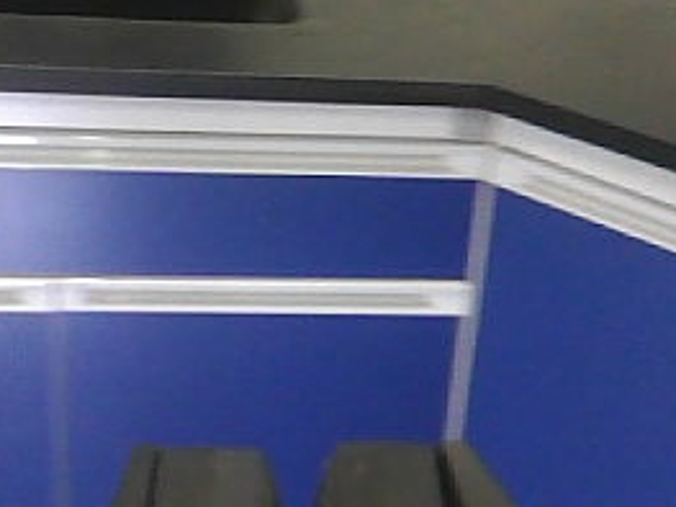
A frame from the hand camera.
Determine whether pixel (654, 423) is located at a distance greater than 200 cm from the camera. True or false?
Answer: False.
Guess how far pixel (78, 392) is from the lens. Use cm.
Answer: I'd estimate 120.7 cm.
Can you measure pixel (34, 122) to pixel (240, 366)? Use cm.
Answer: Around 31.0 cm, point to point.
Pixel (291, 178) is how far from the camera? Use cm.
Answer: Looks like 112.6 cm.
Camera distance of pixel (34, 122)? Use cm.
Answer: Roughly 107.0 cm from the viewpoint.
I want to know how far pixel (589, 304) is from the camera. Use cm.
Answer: I'd estimate 111.5 cm.
